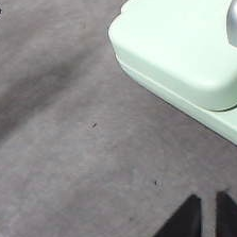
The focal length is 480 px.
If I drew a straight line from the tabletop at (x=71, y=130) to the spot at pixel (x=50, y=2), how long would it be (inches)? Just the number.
10.4
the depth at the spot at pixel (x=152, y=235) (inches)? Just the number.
16.5
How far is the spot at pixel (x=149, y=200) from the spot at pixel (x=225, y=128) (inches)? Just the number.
4.0
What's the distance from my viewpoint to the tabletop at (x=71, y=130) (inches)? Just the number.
21.2
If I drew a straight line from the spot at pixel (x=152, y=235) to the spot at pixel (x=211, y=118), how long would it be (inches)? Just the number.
4.4
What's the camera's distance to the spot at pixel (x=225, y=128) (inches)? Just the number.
15.7
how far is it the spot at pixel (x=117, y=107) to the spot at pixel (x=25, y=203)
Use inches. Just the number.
5.3
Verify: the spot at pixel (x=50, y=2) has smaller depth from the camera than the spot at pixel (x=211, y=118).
No.
